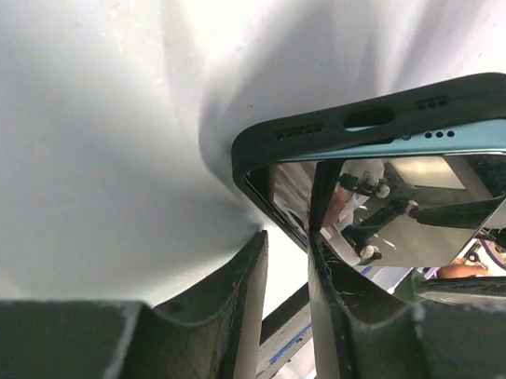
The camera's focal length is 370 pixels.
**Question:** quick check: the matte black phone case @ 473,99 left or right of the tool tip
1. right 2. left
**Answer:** 1

